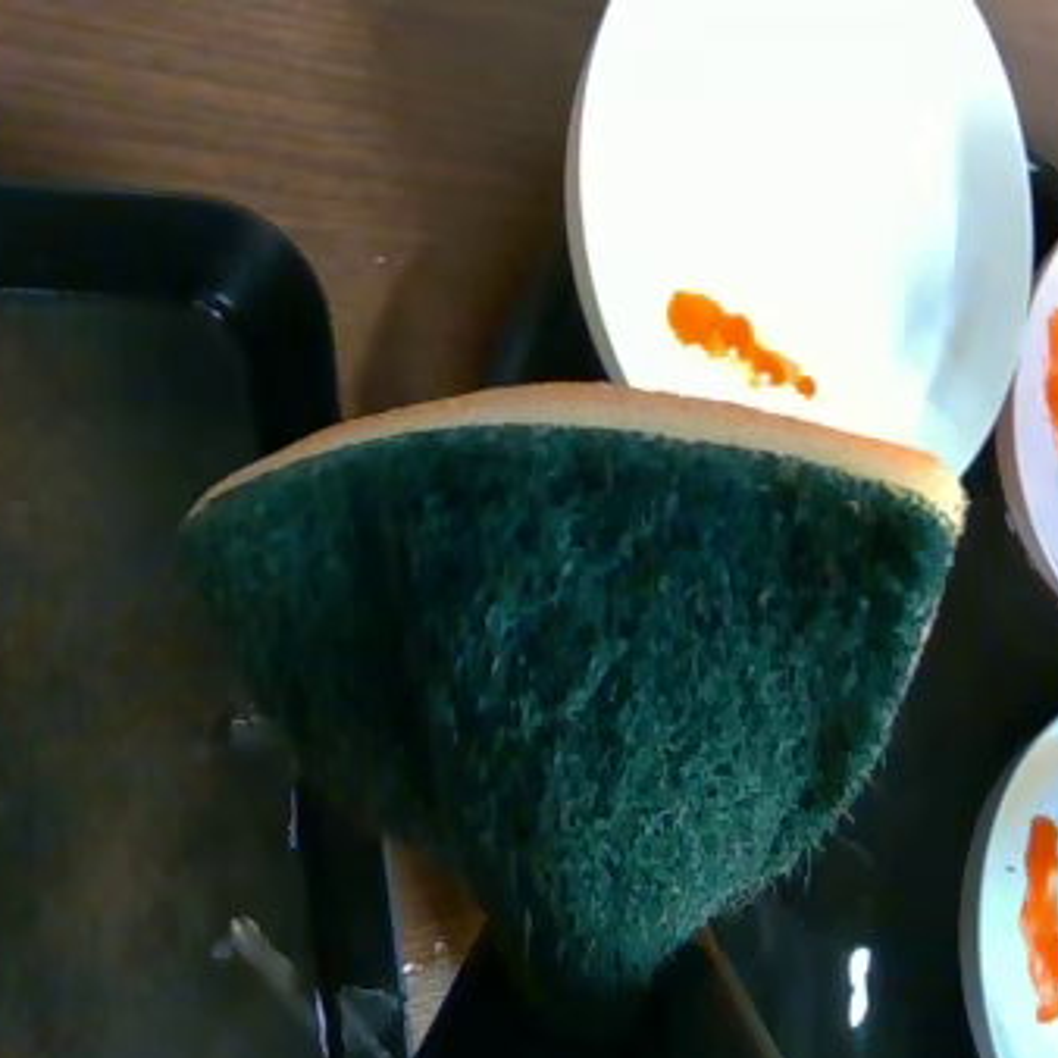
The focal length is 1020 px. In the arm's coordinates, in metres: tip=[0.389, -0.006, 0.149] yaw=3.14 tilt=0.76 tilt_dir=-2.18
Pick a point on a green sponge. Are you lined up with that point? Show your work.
Green sponge: pixel (574, 674)
Where the gripper would land if lowered vertically: (271, 796)
Offset right in the image: about -0.014 m (measured in the arm's xy plane; from this camera angle, the point appears right of the landing spot)
Offset up in the image: about 0.022 m
Image right, in the arm's axes = (cos(yaw), sin(yaw)) = (cos(3.14), sin(3.14)) = (-1.000, 0.002)
Image up, in the arm's axes = (-sin(yaw), cos(yaw)) = (-0.002, -1.000)
Move = offset right * image right + offset up * image up = -0.014 * (-1.000, 0.002) + 0.022 * (-0.002, -1.000) = (0.014, -0.022) m
Target = tip + move = (0.389, -0.006) + (0.014, -0.022) = (0.403, -0.028) m
Length of the move = sqrt(0.014^2 + (-0.022)^2) = 0.026 m
Lined up (within 0.02 m)? 0.026 >= 0.02, so no
